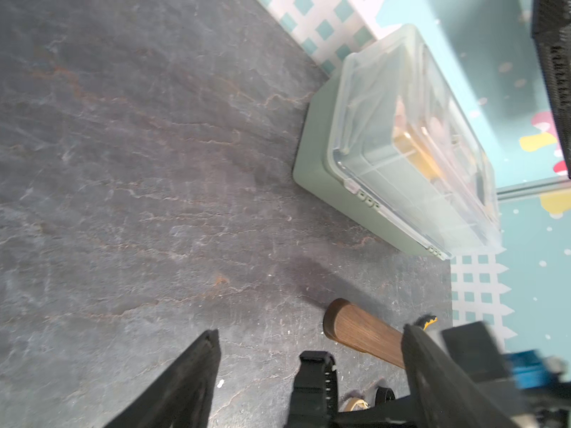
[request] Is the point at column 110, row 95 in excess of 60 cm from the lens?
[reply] no
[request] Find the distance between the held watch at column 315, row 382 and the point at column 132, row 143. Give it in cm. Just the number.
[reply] 29.5
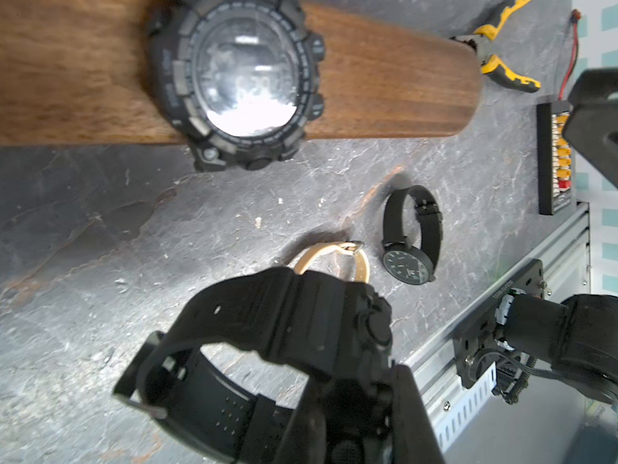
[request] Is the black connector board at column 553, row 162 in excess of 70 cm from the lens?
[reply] no
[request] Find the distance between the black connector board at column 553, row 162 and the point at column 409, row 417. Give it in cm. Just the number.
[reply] 44.5
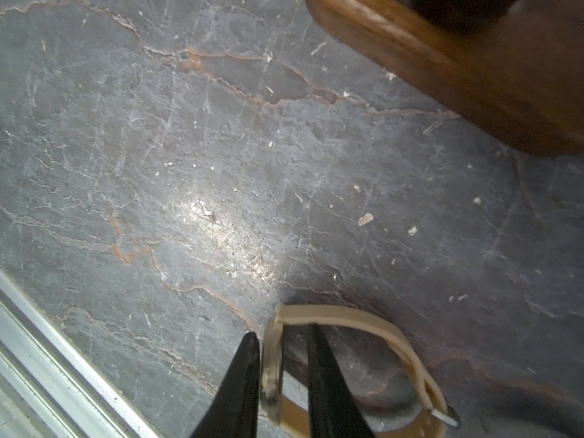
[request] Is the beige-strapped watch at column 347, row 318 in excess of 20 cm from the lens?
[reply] no
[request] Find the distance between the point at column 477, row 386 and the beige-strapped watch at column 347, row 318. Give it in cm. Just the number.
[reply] 6.1
